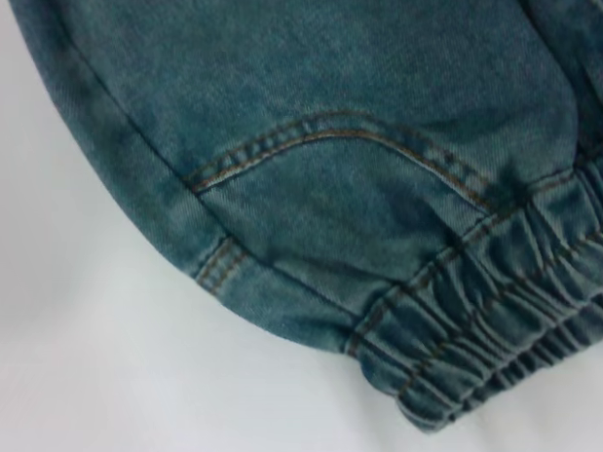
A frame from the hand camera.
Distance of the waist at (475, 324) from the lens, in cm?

22.3

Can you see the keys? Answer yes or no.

no

